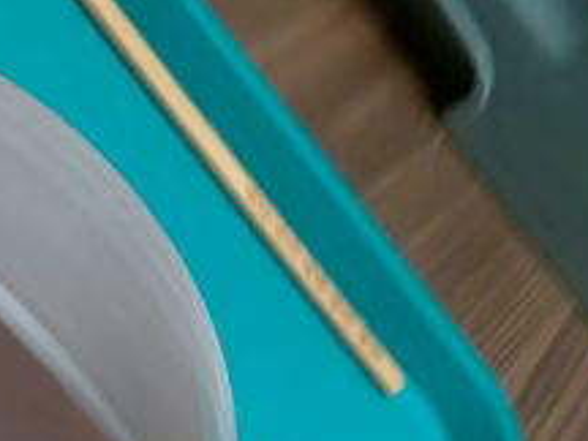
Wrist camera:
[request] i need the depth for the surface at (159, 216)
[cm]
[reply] About 23.9 cm from the camera.
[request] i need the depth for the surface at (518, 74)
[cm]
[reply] About 25.4 cm from the camera.
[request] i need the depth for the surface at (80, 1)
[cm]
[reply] About 23.8 cm from the camera.
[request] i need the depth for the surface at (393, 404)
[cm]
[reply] About 26.4 cm from the camera.
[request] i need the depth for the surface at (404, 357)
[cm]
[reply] About 26.4 cm from the camera.
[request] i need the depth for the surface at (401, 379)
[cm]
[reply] About 25.9 cm from the camera.
